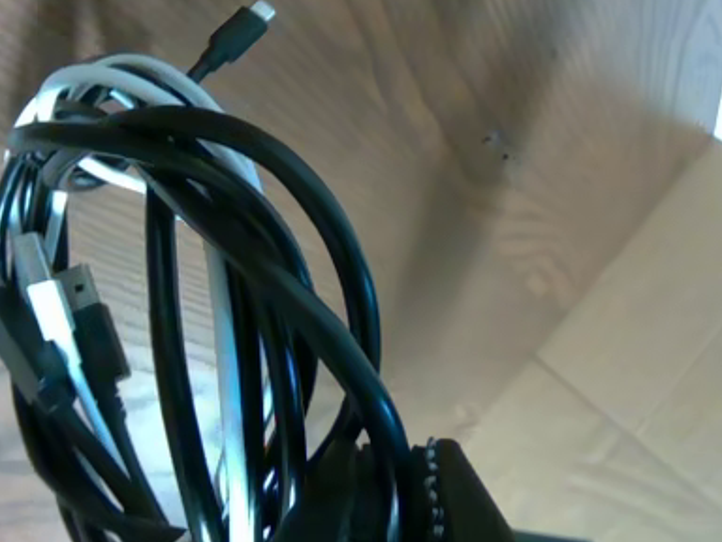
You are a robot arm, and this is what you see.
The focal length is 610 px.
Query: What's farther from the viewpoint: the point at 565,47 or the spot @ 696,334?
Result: the spot @ 696,334
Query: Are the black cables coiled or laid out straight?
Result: coiled
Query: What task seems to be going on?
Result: A gripper seems to be handling a bundle of cables.
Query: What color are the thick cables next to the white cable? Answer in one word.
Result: black
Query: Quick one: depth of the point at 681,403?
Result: 784 mm
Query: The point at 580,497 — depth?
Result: 814 mm
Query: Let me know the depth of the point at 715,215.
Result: 811 mm
